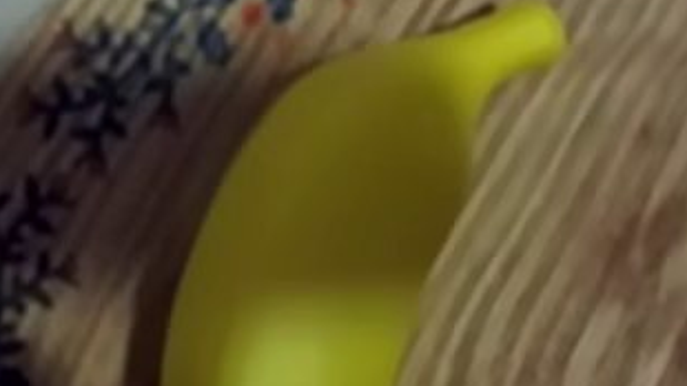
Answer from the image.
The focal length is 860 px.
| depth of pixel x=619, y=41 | 17.3cm |
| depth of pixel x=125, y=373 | 14.7cm |
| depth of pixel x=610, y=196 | 17.5cm |
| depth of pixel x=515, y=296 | 17.0cm |
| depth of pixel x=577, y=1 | 17.0cm |
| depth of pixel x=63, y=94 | 14.5cm |
